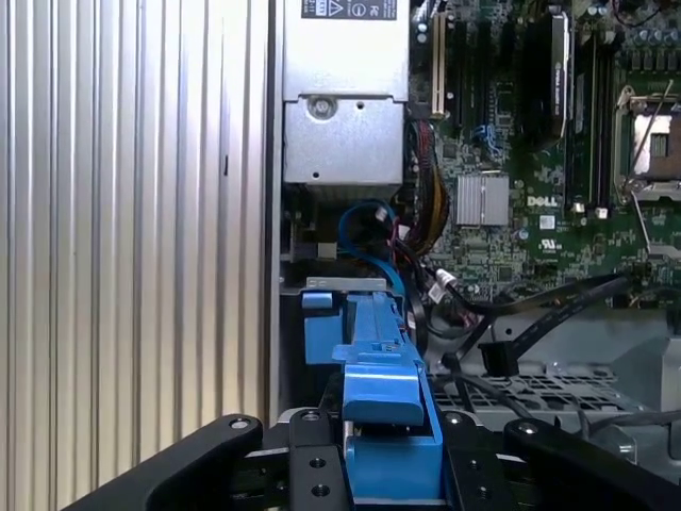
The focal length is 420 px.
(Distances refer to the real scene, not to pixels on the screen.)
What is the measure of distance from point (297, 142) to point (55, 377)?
0.342 meters

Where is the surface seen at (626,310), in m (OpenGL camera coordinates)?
(0.257, -0.045, -0.376)

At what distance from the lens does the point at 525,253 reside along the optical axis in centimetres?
36.3

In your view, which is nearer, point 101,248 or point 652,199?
point 652,199

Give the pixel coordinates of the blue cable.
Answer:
(367, 213)

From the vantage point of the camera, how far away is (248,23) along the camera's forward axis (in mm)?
383

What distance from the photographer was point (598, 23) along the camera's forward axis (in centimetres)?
34.3

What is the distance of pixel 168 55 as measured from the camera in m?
0.383

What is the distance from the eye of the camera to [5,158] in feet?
1.255

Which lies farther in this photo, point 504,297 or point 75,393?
point 75,393

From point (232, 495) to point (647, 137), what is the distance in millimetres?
417

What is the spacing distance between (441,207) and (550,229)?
133 millimetres

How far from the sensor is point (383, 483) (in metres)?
0.104

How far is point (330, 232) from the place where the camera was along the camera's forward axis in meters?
0.299

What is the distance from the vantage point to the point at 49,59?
0.383 meters

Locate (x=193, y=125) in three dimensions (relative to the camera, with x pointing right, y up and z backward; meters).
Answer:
(-0.136, 0.124, -0.385)

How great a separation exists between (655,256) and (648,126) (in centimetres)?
11.1
